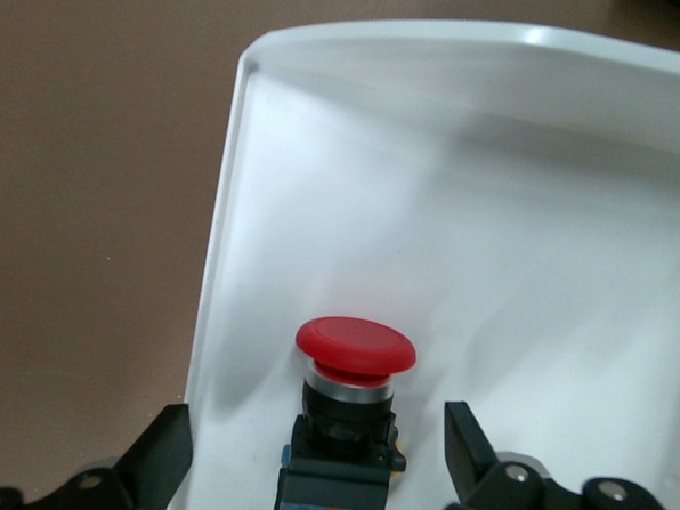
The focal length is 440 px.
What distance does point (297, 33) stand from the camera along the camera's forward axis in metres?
0.12

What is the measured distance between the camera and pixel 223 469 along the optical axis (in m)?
0.17

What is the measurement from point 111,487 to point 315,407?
0.207 ft

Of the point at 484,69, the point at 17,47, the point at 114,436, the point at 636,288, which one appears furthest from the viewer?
the point at 114,436

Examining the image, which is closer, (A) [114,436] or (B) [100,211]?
(B) [100,211]

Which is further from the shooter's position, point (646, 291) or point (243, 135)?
point (646, 291)

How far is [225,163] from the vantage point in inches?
5.89

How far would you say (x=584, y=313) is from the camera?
0.561 feet

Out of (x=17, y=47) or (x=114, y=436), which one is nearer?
(x=17, y=47)

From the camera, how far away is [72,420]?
32.4 centimetres

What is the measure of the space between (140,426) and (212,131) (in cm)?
22.0

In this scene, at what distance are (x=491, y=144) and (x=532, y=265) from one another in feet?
0.16

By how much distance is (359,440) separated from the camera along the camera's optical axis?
0.15 metres

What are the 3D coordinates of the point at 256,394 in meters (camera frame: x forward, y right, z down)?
(0.168, -0.032, 0.053)

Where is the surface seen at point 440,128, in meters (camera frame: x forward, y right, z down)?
(0.154, 0.035, -0.044)

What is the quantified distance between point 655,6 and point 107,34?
0.37 m

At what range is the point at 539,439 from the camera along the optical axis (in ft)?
0.59

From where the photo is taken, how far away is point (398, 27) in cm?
10.6

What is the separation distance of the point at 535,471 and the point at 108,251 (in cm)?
29.6

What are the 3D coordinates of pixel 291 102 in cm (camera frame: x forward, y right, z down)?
(14.9, -1.6, -5.2)

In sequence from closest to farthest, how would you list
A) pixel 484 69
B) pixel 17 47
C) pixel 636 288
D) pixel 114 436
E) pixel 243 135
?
1. pixel 484 69
2. pixel 243 135
3. pixel 636 288
4. pixel 17 47
5. pixel 114 436

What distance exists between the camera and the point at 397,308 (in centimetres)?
16.6

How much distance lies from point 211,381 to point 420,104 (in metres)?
0.12
